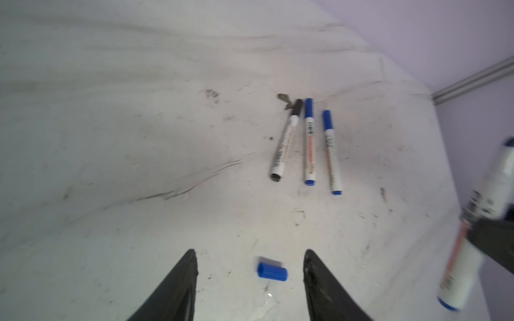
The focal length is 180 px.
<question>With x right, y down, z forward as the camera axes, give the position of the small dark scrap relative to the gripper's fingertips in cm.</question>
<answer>(5.5, -14.1, 20.1)</answer>
